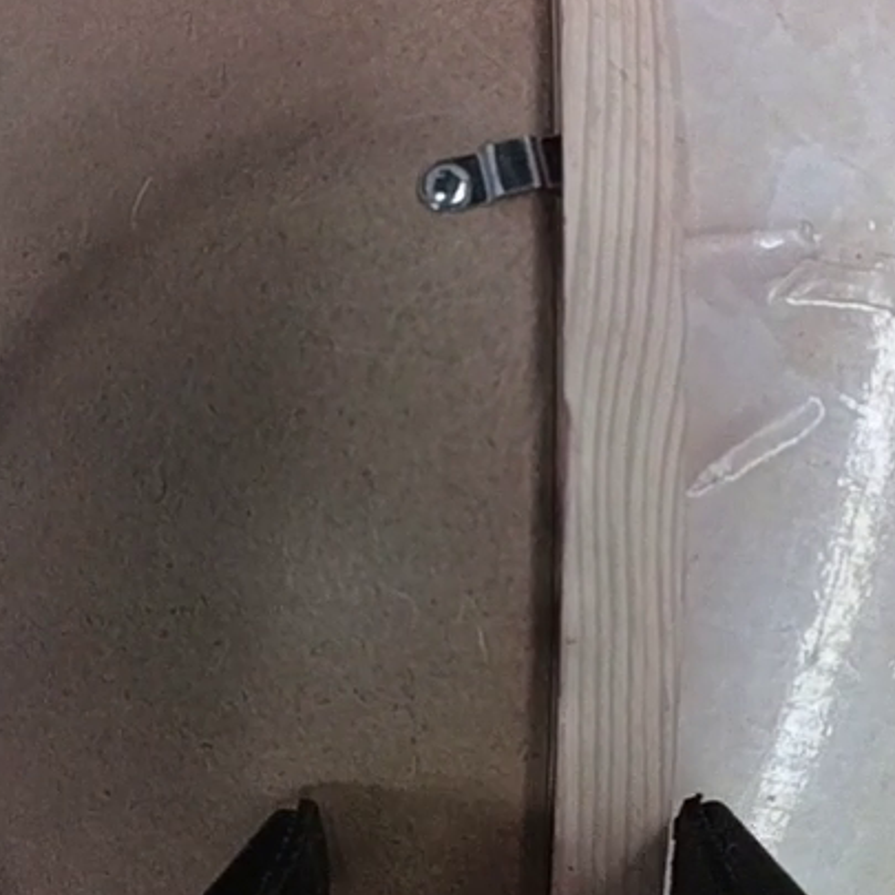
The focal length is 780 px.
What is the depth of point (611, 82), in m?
0.10
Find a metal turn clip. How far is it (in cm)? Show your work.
Position in the image: (518, 166)
Edges: (418, 191), (560, 157)
Size in the image = sqrt((560 - 418)^2 + (191 - 157)^2) = 146 px
Real size ≈ 2.1 cm
Depth = focal length * real size / size in the image = 780 * 2.1 / 146 = 11.2 cm
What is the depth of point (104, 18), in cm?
10.8
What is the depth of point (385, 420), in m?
0.10
